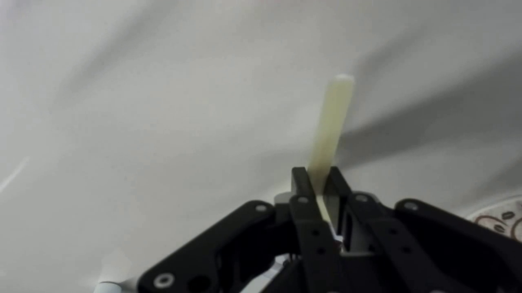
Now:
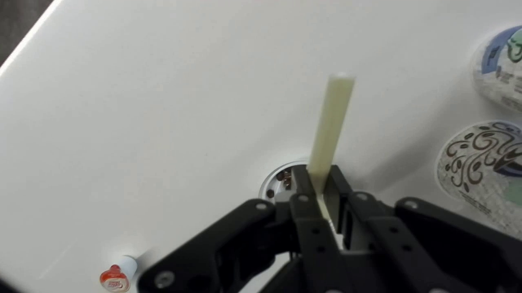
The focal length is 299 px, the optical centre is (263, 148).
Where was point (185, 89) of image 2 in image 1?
[144, 158]
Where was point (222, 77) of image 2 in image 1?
[198, 147]
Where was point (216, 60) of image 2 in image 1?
[187, 130]
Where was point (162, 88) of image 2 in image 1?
[111, 157]
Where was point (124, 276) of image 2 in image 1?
out of view
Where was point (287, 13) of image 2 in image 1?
[299, 79]
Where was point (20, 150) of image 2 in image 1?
out of view
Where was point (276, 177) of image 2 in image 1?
hidden
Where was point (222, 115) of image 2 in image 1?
[199, 182]
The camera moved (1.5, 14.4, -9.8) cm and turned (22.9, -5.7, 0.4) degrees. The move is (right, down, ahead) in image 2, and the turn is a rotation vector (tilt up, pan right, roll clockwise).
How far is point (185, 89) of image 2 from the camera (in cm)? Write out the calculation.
Match in image 1: (144, 158)
Lens distortion: small
Without the rotation = (144, 158) rotated by (-22.9, 5.7, -0.4) degrees = (168, 284)
Shift in y = 284 - 89 = 195 px
Pixels from centre = 284 - 148 = 136 px
Depth = (focal length * move down - pixels from centre * move ahead) / shift = (299 * 14.4 - 136 * (-9.8)) / 195 = (4305.6 - (-1332.8)) / 195 = 5638.4 / 195 = 28.9 cm
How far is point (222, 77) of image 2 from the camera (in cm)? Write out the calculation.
Match in image 1: (198, 147)
Lens distortion: small
Without the rotation = (198, 147) rotated by (-22.9, 5.7, -0.4) degrees = (225, 273)
Shift in y = 273 - 77 = 196 px
Pixels from centre = 273 - 148 = 125 px
Depth = (focal length * move down - pixels from centre * move ahead) / shift = (299 * 14.4 - 125 * (-9.8)) / 196 = (4305.6 - (-1225)) / 196 = 5530.6 / 196 = 28.2 cm
